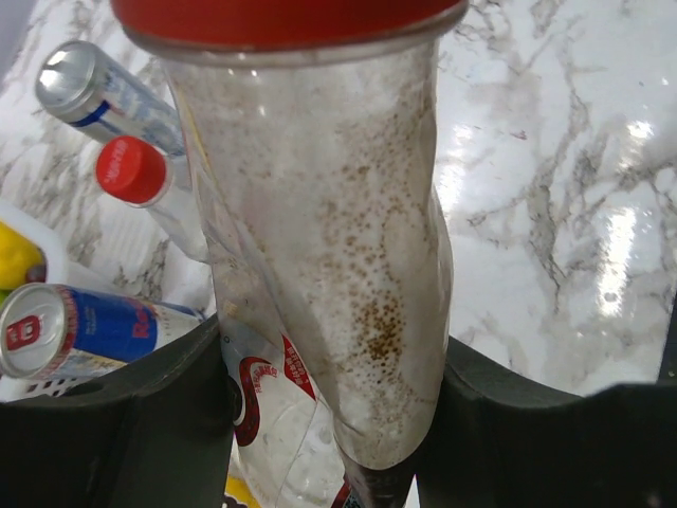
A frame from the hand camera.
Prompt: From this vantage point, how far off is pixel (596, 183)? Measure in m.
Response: 0.274 metres

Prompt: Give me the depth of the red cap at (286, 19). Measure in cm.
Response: 4.8 centimetres

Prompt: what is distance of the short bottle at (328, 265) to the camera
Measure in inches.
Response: 2.4 inches

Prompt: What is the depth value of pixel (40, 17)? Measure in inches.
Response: 19.9 inches

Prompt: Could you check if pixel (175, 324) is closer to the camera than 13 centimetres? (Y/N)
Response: N

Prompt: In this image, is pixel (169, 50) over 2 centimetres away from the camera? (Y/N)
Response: Y

